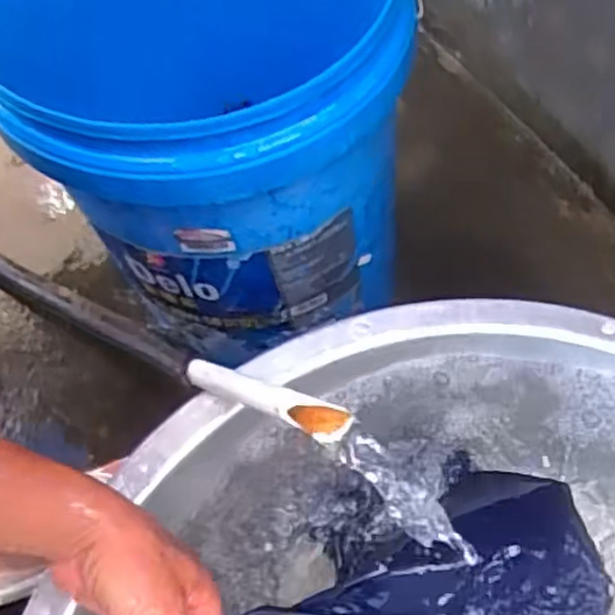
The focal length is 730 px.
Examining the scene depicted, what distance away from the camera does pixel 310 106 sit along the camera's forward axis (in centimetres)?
48.1

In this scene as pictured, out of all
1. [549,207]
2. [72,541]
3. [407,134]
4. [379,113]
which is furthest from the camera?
[407,134]

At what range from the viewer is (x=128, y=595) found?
419 millimetres

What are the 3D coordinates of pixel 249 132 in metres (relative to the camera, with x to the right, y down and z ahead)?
(-0.032, -0.106, 0.474)

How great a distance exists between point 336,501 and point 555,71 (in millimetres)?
579

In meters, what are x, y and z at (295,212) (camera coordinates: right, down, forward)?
(-0.006, -0.068, 0.557)

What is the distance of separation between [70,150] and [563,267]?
571 millimetres

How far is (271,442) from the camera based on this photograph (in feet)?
1.95

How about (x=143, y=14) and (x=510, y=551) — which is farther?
(x=143, y=14)

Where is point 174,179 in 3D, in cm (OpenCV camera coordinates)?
(-8.1, -7.8, 48.9)

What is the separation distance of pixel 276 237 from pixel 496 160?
473 mm

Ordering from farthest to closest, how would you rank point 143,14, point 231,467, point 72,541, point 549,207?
1. point 549,207
2. point 143,14
3. point 231,467
4. point 72,541

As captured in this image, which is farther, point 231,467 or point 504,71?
point 504,71

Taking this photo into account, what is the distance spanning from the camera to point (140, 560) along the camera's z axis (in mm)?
432

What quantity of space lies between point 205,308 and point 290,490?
18.1cm

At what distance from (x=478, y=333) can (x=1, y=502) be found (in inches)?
14.30

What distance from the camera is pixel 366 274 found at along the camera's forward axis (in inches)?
27.27

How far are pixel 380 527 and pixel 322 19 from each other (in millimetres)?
449

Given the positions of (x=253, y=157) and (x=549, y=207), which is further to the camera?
(x=549, y=207)

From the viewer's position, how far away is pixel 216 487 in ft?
1.94

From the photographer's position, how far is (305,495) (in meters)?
0.57

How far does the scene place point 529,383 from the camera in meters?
0.58

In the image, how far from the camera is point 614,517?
1.695ft
